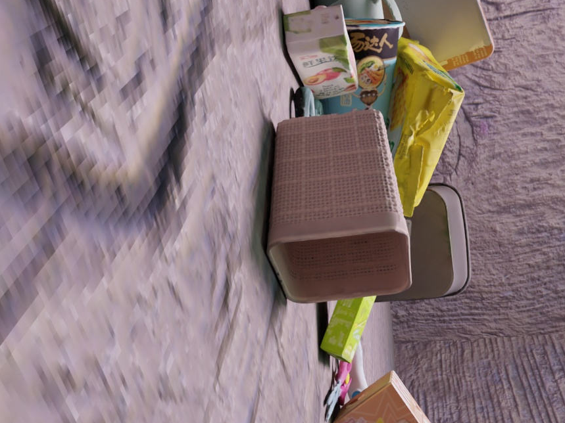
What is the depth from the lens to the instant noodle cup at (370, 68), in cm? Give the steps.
Opposite edges: (364, 19), (349, 112)
True span across the view ≈ 10.6 cm
Span in pixels = √((364 - 349)² + (112 - 19)²) = 94 px
Focal length ≈ 600 px
Distance from the camera = focal length · true span / span in pixels = 600 · 10.6 / 94 = 67.7 cm
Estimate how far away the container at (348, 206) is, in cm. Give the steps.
Opposite edges: (336, 114), (336, 300)
True span across the view ≈ 13.3 cm
Span in pixels = 300 - 114 = 186 px
Distance from the camera = focal length · true span / span in pixels = 600 · 13.3 / 186 = 42.9 cm
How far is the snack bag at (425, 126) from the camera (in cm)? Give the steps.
Opposite edges: (429, 50), (407, 217)
True span across the view ≈ 20.6 cm
Span in pixels = √((429 - 407)² + (217 - 50)²) = 168 px
Distance from the camera = focal length · true span / span in pixels = 600 · 20.6 / 168 = 73.6 cm
